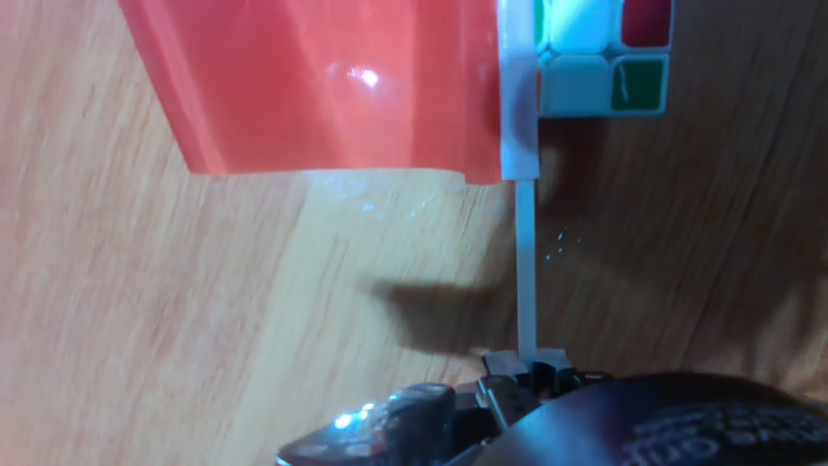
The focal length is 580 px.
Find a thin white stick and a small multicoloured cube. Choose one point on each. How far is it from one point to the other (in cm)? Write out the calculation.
Thin white stick: at (527, 241), depth ≈ 19.1 cm
Small multicoloured cube: at (602, 38), depth ≈ 17.5 cm
Offset across the image ≈ 6.4 cm
Depth offset = 19.1 − 17.5 = 1.6 cm
Distance = √(offset across the image² + depth offset²) = √(6.4² + 1.6²) = 6.6 cm
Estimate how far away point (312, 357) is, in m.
0.263
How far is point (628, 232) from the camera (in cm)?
24.8
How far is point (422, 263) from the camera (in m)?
0.252
